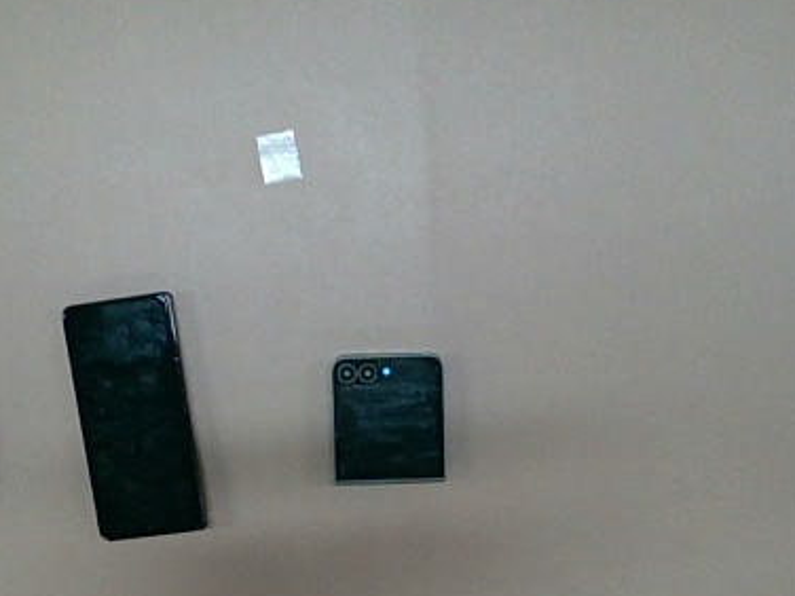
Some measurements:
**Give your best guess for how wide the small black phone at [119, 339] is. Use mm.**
70 millimetres.

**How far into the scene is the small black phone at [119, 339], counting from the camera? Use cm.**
52.3 centimetres.

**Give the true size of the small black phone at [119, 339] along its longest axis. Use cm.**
15.5 centimetres.

